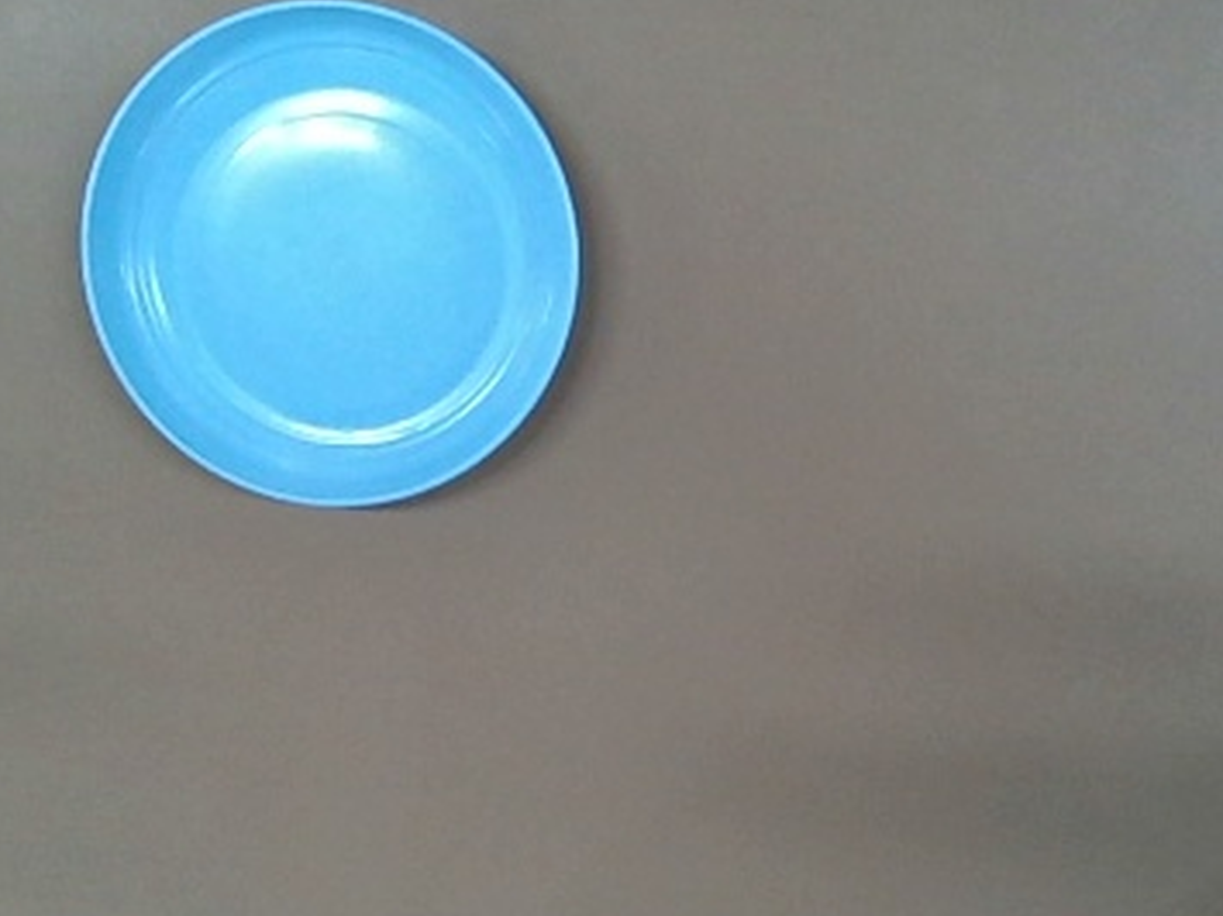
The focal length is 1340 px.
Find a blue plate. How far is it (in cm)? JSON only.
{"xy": [332, 239], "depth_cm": 54.4}
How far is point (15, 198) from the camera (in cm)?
54.9
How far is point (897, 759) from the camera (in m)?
0.587
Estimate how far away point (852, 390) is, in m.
0.553
